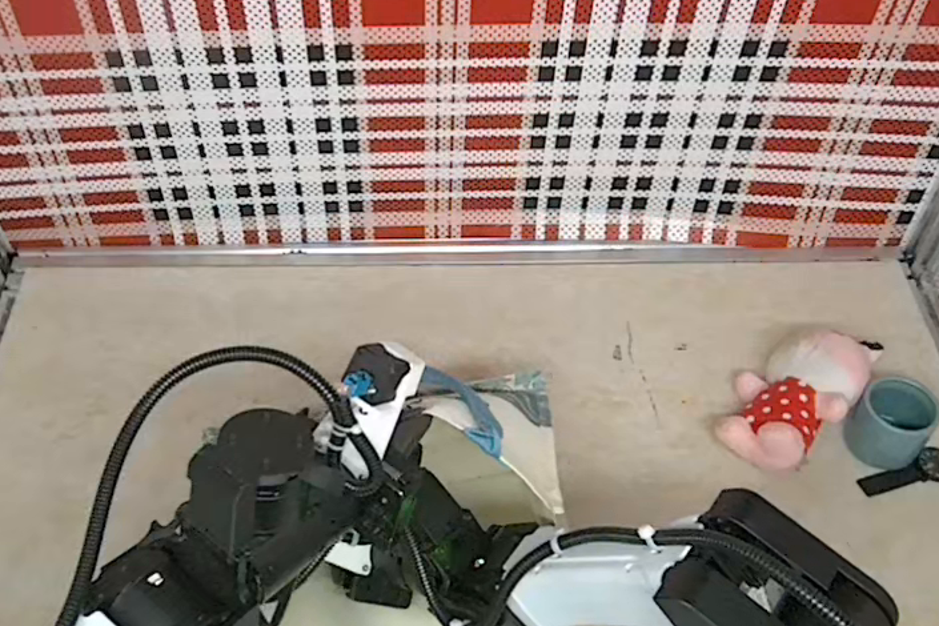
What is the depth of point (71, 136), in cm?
114.5
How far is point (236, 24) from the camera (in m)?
1.035
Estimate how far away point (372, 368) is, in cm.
61.7
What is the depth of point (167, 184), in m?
1.211
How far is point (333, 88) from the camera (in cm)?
110.4
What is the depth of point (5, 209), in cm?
122.1
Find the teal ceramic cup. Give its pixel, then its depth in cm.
(893, 418), 103.8 cm
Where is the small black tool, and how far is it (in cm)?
(934, 465), 103.1 cm
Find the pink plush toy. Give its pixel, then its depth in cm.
(807, 381), 102.0 cm
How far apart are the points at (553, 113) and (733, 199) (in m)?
0.272
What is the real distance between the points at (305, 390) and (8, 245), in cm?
82.0
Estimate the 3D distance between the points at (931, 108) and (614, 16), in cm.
39.6
